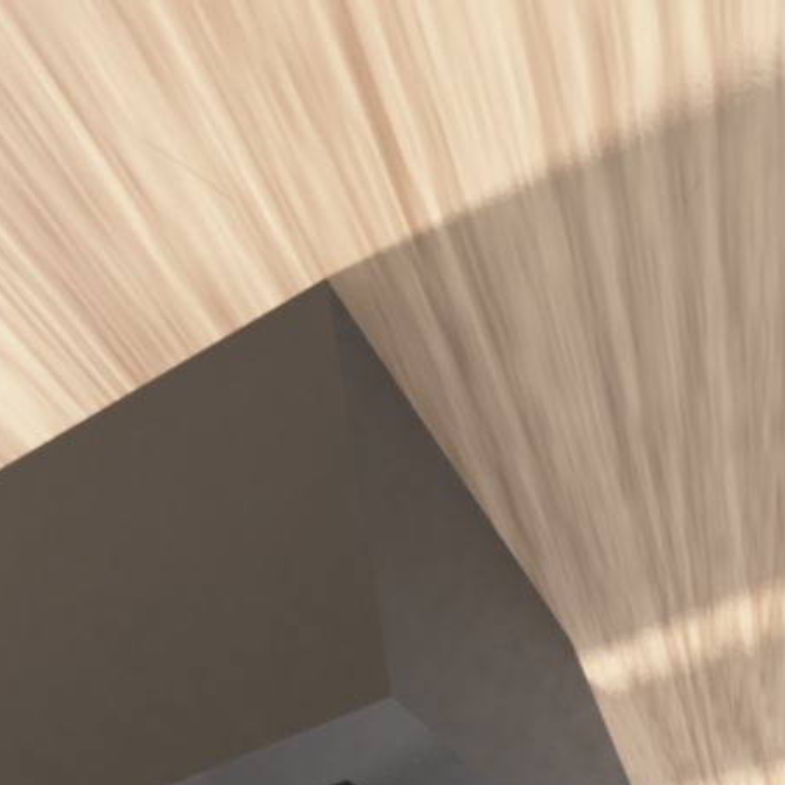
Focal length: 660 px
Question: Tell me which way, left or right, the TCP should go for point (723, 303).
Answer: right

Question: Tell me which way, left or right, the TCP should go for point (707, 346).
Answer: right

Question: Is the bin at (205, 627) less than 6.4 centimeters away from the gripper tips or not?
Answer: Yes

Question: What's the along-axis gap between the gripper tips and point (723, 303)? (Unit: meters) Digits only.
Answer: 0.019

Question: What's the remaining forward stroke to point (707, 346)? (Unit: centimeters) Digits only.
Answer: 2.1

